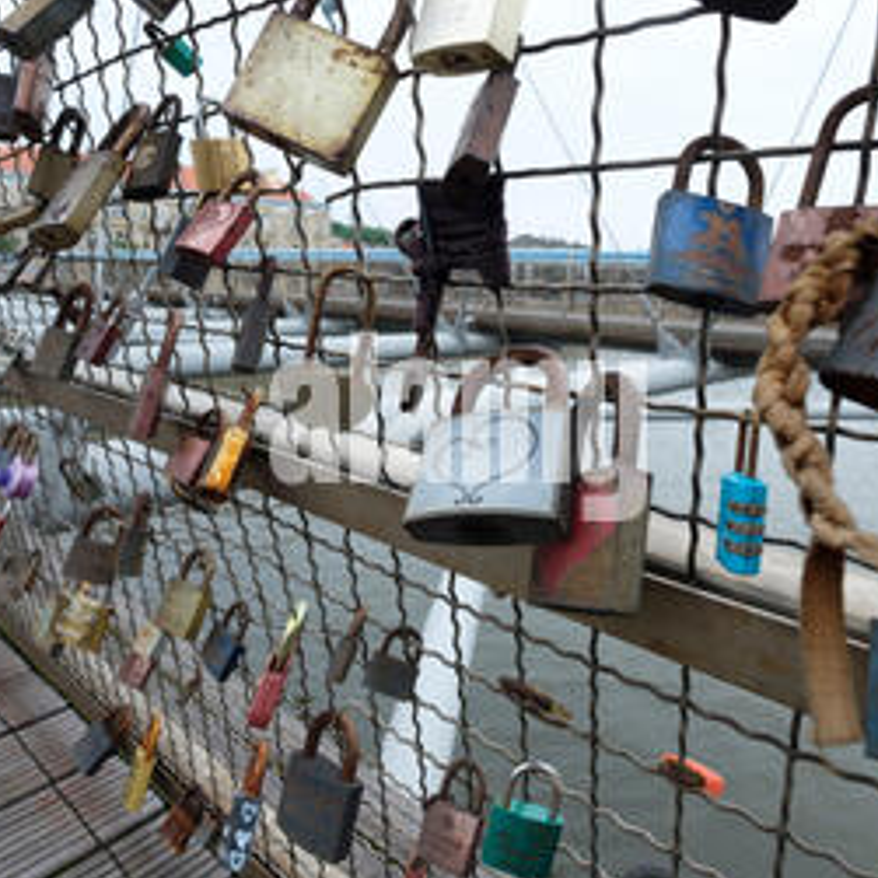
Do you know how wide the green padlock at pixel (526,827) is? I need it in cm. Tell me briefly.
The green padlock at pixel (526,827): about 3.3 centimeters.
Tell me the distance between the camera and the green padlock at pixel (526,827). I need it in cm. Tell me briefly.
It's 38.0 centimeters away.
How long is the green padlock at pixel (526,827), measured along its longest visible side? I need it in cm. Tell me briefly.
Somewhere around 5.0 centimeters.
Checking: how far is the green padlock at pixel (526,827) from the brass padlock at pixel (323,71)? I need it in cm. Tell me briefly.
Just about 31.9 centimeters.
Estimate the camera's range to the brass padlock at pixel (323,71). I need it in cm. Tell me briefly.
That's 33.6 centimeters.
